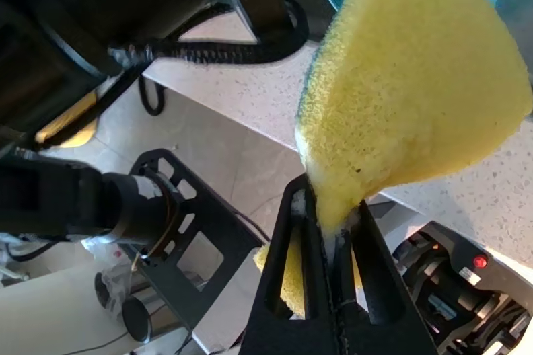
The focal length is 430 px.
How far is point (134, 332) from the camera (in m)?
1.881
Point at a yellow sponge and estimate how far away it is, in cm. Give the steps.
Location: (406, 100)
Opposite edges: (297, 147), (496, 12)
Apparent size = sqrt((496 - 297)^2 + (147 - 12)^2) = 240 px
Physical size ≈ 5.8 cm
Depth = focal length * physical size / apparent size = 430 * 5.8 / 240 = 10.4 cm
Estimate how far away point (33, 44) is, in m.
0.183
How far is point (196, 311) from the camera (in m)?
0.547
